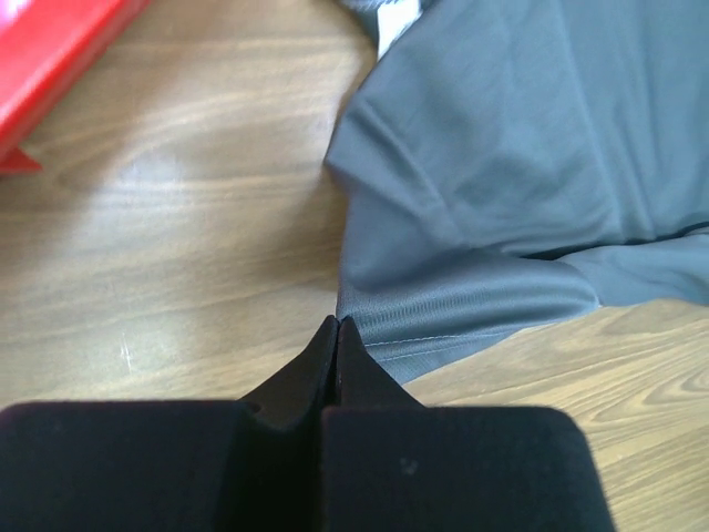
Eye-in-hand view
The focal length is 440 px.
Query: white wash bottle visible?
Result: No
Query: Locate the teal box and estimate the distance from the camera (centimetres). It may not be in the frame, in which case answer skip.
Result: skip
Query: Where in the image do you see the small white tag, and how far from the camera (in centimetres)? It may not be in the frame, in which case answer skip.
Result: <396, 20>, 19.6 cm
